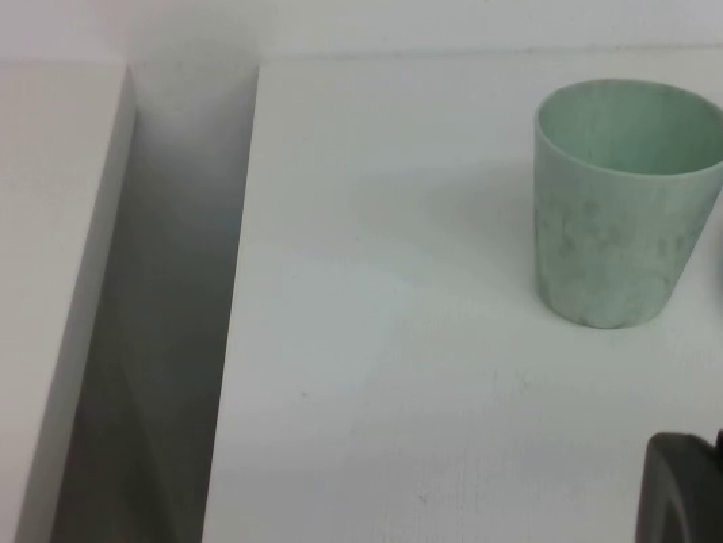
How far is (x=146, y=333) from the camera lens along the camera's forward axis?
0.793m

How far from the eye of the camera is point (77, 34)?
1.981 feet

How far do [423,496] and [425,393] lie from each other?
52 mm

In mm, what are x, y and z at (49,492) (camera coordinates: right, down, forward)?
(-128, 91, 340)

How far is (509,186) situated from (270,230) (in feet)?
0.461

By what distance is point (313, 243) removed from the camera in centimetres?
43.1

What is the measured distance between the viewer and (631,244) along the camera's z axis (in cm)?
32.4

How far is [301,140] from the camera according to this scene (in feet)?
1.709

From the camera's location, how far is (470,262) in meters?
0.414

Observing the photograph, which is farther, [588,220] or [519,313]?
[519,313]

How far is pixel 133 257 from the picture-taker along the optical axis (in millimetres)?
734

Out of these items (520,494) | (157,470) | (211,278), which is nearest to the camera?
(520,494)

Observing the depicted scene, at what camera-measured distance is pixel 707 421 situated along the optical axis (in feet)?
1.058

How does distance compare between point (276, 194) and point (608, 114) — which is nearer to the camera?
point (608, 114)

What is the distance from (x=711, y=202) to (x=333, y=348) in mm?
168

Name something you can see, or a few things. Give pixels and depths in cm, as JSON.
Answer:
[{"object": "pale green cup", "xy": [630, 198], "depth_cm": 30.6}]

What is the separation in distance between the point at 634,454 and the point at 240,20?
426 millimetres

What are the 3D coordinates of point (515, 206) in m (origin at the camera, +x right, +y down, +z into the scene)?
(0.086, -0.036, 0.453)
